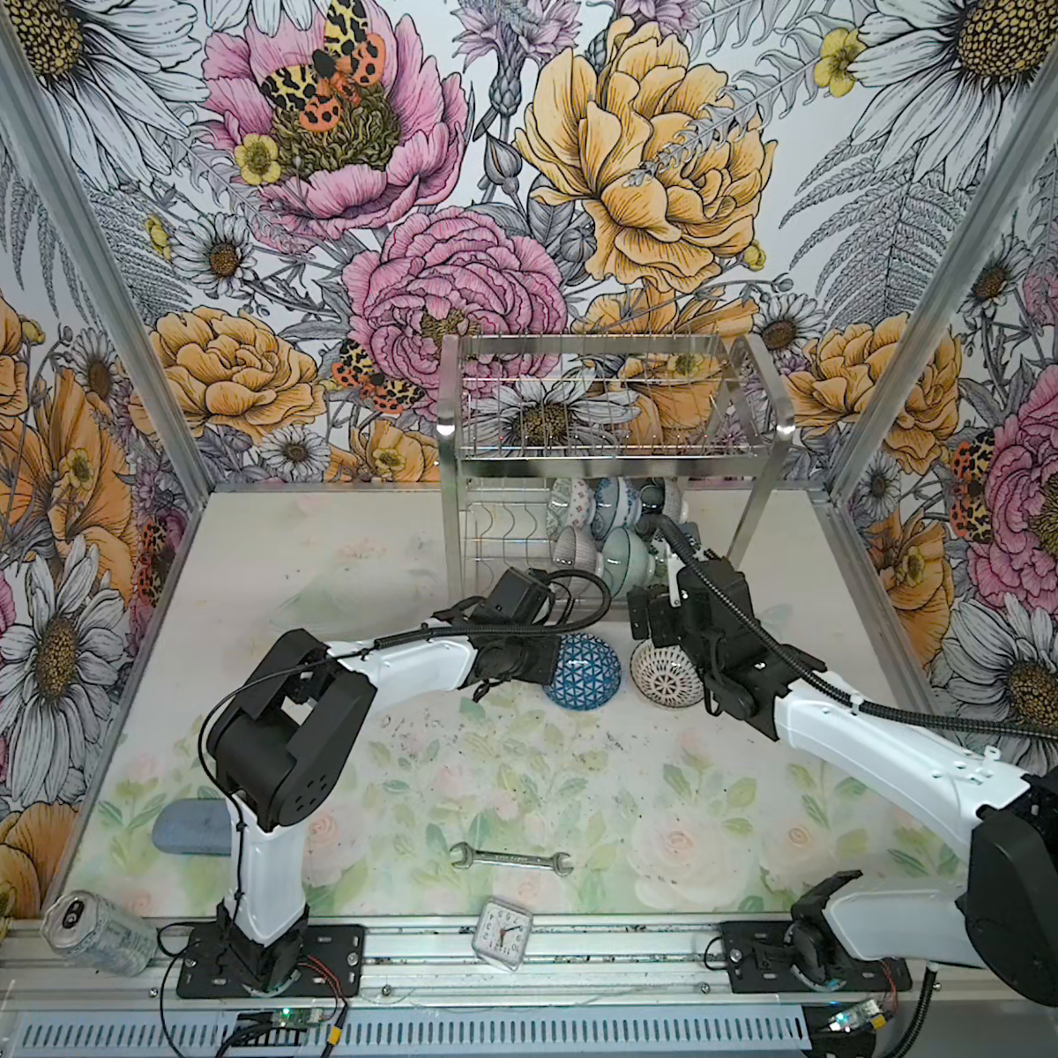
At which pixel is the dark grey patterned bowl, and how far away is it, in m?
(650, 500), 1.141 m
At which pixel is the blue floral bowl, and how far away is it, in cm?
(610, 491), 113.5 cm
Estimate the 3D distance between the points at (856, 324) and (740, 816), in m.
0.75
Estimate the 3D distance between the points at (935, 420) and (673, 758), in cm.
65.4
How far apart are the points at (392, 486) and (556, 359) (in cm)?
39.7
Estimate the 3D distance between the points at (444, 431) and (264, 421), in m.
0.54
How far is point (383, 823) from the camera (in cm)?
84.9
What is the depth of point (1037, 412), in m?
0.84
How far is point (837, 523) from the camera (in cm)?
123.1
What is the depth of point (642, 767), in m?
0.90
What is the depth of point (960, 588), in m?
0.98
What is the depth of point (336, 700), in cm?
50.6
